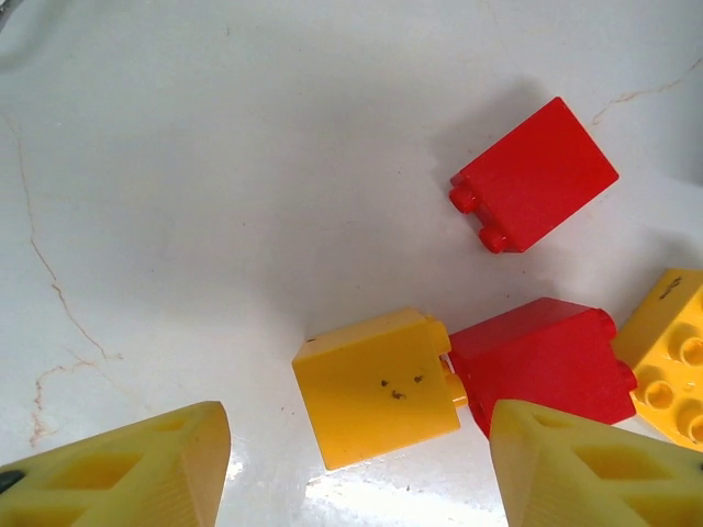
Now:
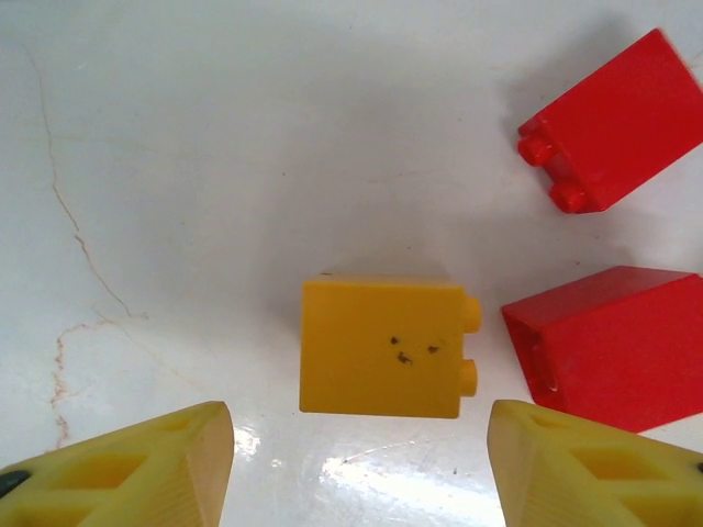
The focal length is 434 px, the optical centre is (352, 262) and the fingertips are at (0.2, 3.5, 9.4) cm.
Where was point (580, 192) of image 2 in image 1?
[503, 236]
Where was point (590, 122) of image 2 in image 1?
[507, 176]
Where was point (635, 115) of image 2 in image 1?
[545, 170]
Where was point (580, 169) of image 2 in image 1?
[502, 217]
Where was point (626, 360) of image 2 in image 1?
[542, 385]
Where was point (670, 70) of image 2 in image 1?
[572, 132]
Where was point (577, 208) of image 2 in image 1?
[501, 249]
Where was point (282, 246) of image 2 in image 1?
[246, 292]
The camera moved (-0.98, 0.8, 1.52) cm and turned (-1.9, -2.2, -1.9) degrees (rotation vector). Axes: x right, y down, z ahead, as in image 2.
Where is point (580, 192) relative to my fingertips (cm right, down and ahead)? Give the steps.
In image 1: (503, 236)
Lens distortion: small
With the camera's turn undone = (503, 236) rotated by (1.9, 2.2, 1.9) degrees = (523, 226)
Shift in x = 523 - 580 = -57 px
Pixels from centre = 523 - 352 = 171 px
Depth = (focal length * move right - pixels from centre * move ahead) / shift = (434 * (-0.98) - 171 * 1.52) / (-57) = (-425.32 - 259.92) / (-57) = -685.24 / (-57) = 12.0 cm
Right of the camera = (x - centre x) * depth / focal length = (580 - 352) * 12.0 / 434 = 6.3 cm
Down from the camera = (y - centre y) * depth / focal length = (192 - 262) * 12.0 / 434 = -1.9 cm
Offset = (right, down, depth) - fingertips = (6.3, -1.9, 12.0) - (0.2, 3.5, 9.4) = (6.1, -5.4, 2.6) cm
Between the fingers? no
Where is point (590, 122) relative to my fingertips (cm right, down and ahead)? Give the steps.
In image 1: (507, 176)
Lens distortion: small
With the camera's turn undone = (507, 176) rotated by (1.9, 2.2, 1.9) degrees = (530, 165)
Shift in x = 530 - 590 = -60 px
Pixels from centre = 530 - 352 = 178 px
Depth = (focal length * move right - pixels from centre * move ahead) / shift = (434 * (-0.98) - 178 * 1.52) / (-60) = (-425.32 - 270.56) / (-60) = -695.88 / (-60) = 11.6 cm
Right of the camera ≈ 6.5 cm
Down from the camera ≈ -3.8 cm
Offset = (right, down, depth) - fingertips = (6.5, -3.8, 11.6) - (0.2, 3.5, 9.4) = (6.3, -7.3, 2.2) cm
Between the fingers? no
